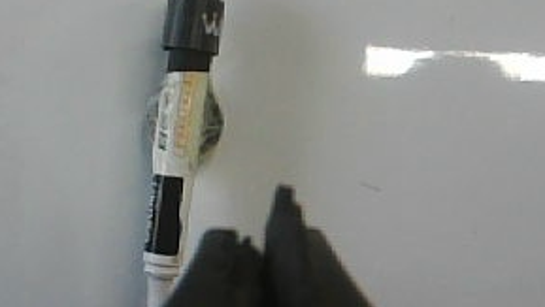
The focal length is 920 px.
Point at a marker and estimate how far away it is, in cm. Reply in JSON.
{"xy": [193, 31], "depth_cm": 33.5}
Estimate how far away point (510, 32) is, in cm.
36.0
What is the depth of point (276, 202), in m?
0.355
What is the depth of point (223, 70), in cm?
36.3
